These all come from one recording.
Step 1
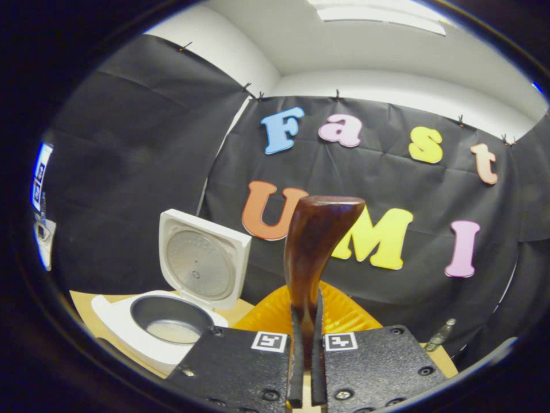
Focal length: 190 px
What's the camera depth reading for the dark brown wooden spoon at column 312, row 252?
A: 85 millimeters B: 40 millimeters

A

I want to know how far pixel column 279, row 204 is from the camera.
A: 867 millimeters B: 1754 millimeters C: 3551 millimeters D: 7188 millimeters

A

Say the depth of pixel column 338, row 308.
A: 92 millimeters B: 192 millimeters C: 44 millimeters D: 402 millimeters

A

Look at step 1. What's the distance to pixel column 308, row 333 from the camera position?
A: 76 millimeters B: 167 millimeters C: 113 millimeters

A

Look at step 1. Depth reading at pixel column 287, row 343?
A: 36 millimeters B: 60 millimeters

B

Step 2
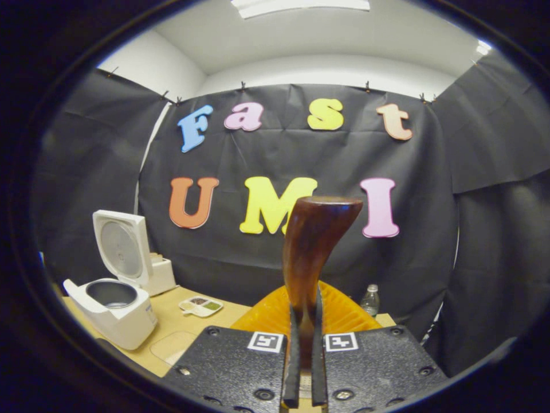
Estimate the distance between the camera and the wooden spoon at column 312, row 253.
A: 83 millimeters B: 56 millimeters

A

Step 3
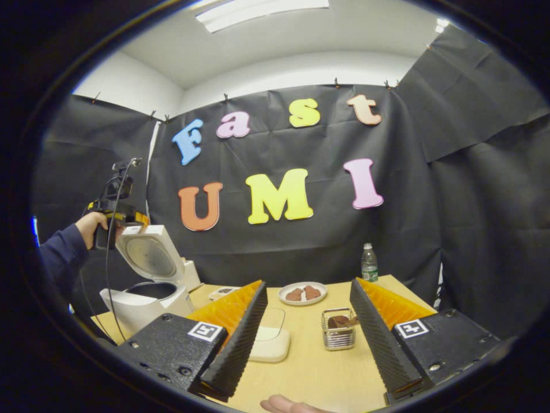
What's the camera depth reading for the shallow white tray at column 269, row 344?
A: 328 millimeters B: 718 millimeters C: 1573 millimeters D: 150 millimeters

A

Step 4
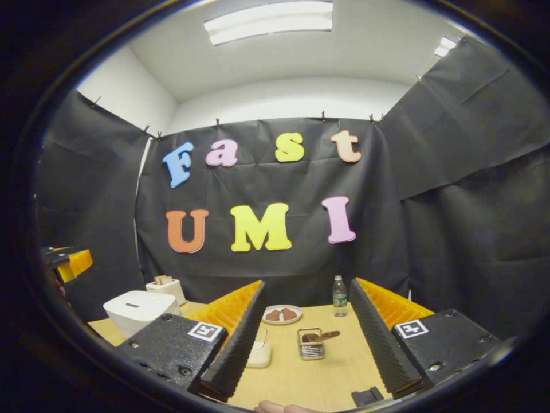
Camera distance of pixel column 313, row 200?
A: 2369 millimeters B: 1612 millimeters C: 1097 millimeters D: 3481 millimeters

C

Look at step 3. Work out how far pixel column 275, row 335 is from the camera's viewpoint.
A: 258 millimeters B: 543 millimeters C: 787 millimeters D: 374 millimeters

D

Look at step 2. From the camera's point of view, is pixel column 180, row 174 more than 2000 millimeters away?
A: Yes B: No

B

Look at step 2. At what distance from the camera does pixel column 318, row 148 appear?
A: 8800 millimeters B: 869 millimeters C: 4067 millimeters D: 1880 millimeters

B

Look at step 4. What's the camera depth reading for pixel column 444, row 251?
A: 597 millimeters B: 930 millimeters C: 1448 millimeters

A

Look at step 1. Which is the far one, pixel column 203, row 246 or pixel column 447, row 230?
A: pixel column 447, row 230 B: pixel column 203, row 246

A

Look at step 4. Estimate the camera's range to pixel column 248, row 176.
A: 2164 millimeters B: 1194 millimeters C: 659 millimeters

B

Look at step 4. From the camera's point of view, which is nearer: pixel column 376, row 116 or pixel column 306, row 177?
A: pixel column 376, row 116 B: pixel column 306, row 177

B

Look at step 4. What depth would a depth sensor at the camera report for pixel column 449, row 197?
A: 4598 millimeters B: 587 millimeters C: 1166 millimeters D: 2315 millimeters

B

